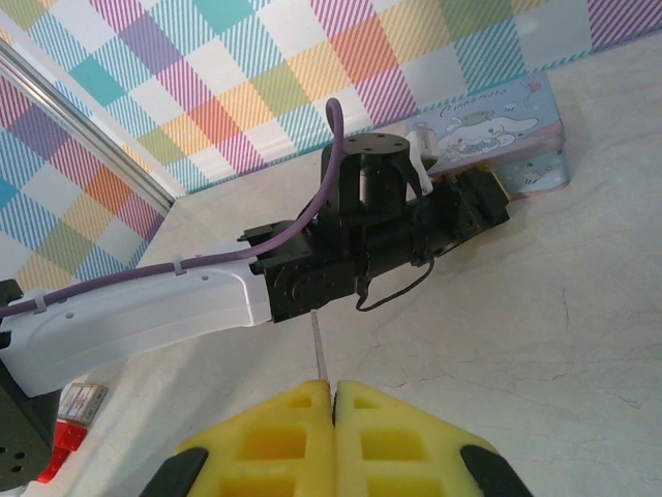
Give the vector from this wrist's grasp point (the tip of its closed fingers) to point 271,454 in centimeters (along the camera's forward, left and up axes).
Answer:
(-1.9, 1.1, -0.2)

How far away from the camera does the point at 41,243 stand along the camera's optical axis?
31.79 inches

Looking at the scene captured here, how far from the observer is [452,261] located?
463 millimetres

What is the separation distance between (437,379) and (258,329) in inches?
10.48

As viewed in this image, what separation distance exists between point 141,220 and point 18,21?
0.447 metres

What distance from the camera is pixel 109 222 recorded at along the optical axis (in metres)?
0.935

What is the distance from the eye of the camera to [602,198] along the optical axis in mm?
415

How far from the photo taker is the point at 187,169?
0.963 meters

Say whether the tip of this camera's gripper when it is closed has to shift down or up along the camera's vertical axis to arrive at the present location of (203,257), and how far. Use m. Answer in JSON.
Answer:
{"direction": "up", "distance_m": 0.029}

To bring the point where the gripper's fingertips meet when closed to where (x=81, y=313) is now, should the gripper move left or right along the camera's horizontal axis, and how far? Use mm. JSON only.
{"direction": "left", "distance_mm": 167}

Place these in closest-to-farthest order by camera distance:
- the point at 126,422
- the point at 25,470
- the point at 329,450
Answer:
the point at 329,450
the point at 25,470
the point at 126,422

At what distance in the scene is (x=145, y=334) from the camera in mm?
290

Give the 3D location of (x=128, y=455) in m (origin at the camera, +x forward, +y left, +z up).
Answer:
(0.539, 0.264, -0.274)

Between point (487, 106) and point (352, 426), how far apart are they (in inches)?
19.46

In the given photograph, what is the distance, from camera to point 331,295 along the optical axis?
0.333 meters

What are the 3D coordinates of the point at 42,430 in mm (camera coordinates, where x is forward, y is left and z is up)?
(273, 192, -122)

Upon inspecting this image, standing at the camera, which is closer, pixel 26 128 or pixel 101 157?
pixel 26 128

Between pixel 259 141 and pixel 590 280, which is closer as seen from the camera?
pixel 590 280

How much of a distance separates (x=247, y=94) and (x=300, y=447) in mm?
784

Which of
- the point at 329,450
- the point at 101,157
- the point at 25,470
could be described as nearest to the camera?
the point at 329,450

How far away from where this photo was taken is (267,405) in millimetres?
78

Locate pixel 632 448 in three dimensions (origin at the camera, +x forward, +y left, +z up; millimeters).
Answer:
(283, -215, -140)

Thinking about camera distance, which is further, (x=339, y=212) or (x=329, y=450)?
(x=339, y=212)

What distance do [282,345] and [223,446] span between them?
1.525 ft

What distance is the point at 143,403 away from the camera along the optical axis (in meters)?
0.591

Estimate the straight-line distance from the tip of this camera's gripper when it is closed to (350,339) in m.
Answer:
0.385

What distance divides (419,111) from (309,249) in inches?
19.51
